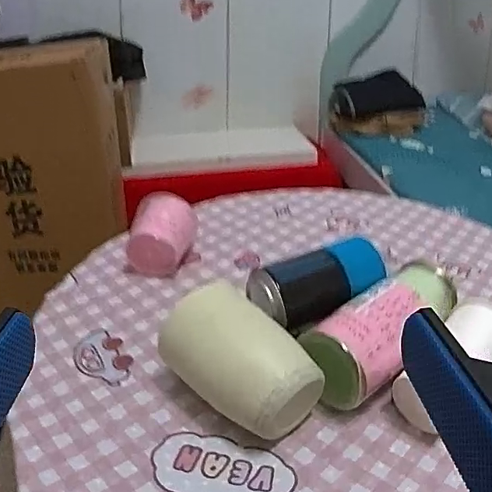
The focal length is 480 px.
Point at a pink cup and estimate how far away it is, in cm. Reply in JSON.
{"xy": [163, 230], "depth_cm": 47.0}
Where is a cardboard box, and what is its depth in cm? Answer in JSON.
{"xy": [24, 122], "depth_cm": 103.6}
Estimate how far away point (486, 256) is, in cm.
48.1
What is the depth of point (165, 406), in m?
0.327
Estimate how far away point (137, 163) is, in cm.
157.7
